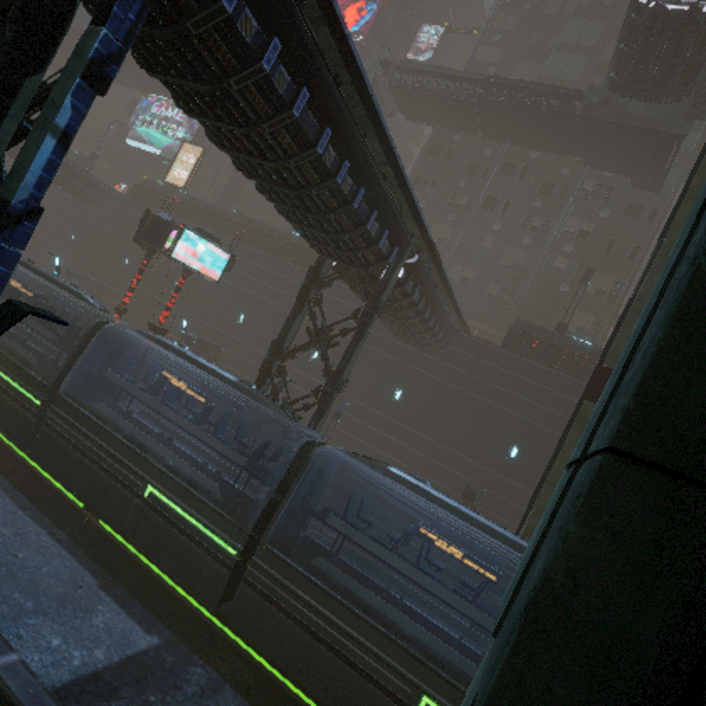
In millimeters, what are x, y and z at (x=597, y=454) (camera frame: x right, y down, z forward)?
(757, 318, 1830)

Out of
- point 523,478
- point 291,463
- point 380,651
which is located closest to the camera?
point 380,651

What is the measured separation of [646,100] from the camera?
92.9 ft

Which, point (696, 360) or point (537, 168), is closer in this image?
point (696, 360)

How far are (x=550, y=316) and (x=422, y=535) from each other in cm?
2994

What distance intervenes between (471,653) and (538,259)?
31171 millimetres

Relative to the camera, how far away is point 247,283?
3554 cm

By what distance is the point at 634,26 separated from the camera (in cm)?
2695

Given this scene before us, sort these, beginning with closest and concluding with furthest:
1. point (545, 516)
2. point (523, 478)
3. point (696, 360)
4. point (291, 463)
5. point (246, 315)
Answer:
1. point (696, 360)
2. point (545, 516)
3. point (291, 463)
4. point (523, 478)
5. point (246, 315)

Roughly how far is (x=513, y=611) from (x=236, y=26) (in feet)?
29.7

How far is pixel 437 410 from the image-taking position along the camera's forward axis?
30.5 metres

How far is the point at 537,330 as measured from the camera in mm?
30546

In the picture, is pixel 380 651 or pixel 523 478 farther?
pixel 523 478

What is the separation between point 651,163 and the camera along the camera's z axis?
32.9 meters

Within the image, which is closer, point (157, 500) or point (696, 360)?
point (696, 360)

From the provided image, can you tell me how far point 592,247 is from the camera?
130ft

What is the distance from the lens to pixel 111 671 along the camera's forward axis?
1083cm

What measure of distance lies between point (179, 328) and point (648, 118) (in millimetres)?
30294

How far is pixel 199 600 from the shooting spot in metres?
14.7

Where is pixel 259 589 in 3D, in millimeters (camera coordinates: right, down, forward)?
(-2309, 5660, 12909)

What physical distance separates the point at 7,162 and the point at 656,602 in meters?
58.4

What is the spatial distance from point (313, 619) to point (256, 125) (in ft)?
35.5

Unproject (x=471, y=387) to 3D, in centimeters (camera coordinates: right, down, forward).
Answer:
(615, 180, 3009)
